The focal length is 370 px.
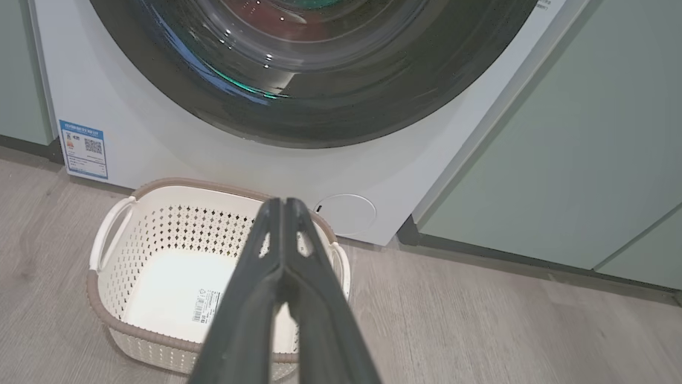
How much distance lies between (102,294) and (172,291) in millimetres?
154

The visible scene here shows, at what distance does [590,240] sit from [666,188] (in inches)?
6.09

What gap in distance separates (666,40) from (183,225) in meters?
0.692

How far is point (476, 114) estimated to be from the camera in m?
0.522

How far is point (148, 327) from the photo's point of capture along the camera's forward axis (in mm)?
496

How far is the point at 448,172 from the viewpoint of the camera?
0.634m

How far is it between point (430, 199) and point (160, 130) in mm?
471

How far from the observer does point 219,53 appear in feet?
1.408

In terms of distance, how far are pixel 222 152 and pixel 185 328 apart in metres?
0.264

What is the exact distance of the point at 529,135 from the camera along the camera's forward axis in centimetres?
55.8

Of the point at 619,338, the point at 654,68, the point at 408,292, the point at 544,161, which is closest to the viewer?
the point at 654,68

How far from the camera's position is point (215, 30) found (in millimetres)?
429

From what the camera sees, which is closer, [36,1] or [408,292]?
[36,1]

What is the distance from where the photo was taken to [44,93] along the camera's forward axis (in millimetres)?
475

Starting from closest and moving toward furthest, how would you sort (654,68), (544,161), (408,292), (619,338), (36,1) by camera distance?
1. (36,1)
2. (654,68)
3. (544,161)
4. (408,292)
5. (619,338)

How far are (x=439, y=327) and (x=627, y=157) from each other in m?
0.405

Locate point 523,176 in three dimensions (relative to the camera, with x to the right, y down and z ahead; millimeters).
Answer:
(287, -27, 621)

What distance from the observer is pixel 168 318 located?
0.515 metres

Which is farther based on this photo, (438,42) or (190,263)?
(190,263)

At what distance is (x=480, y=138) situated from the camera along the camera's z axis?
1.886 feet

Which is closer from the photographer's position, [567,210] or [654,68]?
[654,68]

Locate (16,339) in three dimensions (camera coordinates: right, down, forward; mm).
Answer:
(-424, 197, 431)

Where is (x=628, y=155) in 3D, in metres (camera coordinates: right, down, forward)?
(0.437, -0.056, 0.602)
